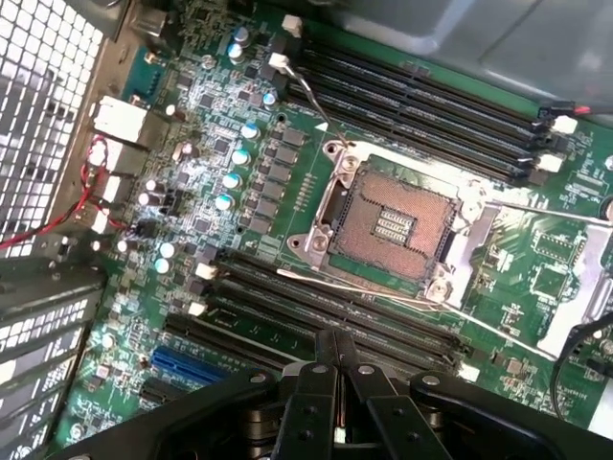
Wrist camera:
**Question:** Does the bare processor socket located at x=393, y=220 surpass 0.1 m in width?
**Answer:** No.

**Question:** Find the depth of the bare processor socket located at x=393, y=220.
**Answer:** About 0.208 m from the camera.

